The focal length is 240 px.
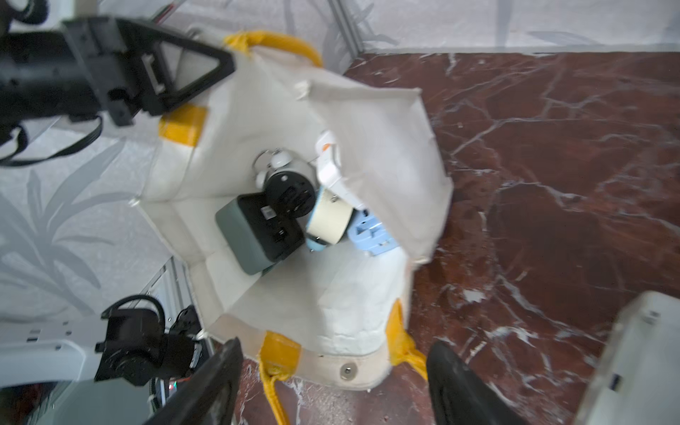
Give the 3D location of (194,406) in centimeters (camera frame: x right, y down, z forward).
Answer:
(-3.7, 4.8, 6.4)

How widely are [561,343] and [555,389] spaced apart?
0.037m

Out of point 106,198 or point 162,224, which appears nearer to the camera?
point 162,224

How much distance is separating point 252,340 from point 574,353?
298mm

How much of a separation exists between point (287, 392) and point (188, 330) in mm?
257

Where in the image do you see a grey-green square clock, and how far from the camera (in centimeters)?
(239, 235), 29.2 centimeters

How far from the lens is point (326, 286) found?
0.351 meters

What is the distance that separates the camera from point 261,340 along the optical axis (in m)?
0.242

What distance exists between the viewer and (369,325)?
273mm

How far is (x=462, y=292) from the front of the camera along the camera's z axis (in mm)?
279

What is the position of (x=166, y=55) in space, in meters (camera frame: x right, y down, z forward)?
(-0.148, -0.132, 0.212)

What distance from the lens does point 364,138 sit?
19.8 centimetres

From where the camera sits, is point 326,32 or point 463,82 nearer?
point 463,82

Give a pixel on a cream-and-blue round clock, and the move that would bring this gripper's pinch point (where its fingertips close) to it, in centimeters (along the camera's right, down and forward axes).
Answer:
(327, 220), offset (-0.8, -4.2, 23.0)

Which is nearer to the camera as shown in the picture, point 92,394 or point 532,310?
point 532,310

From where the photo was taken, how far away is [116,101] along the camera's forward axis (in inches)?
7.09

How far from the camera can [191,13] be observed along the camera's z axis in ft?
1.606

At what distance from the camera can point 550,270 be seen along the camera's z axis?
24.8cm

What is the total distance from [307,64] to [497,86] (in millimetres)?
331
